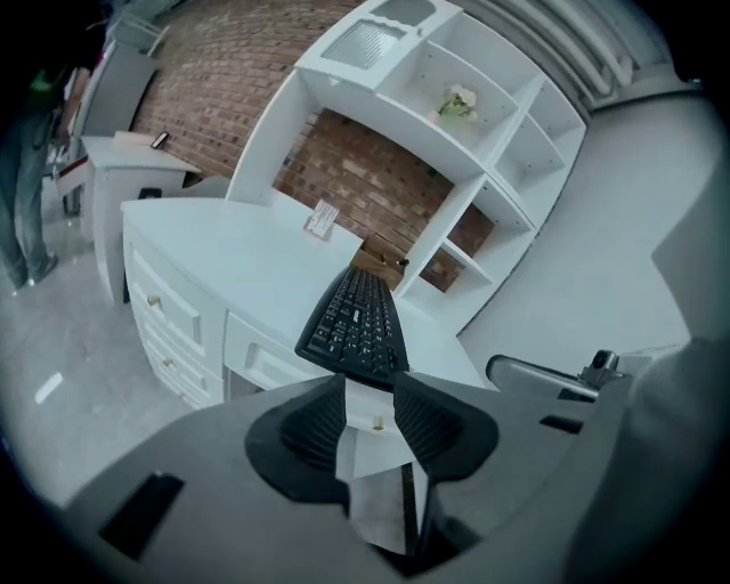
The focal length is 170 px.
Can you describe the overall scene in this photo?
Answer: A wide fisheye view shows a white desk with drawers and an open shelf unit above it, set against a brick-patterned wall. A black keyboard is just ahead of the gripper's dark jaws, and some pale flowers are in the shelving. Part of a person is visible standing at the far left on a shiny floor.
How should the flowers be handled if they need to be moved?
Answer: Gently, from the base, without crushing the petals
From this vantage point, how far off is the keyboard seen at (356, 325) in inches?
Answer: 8.5 inches.
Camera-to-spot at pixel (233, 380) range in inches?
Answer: I'd say 11.7 inches.
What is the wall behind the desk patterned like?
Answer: Reddish-brown brick
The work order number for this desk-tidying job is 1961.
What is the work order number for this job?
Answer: 1961
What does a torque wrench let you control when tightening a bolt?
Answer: How much turning force is applied
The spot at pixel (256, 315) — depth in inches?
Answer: That's 8.3 inches.
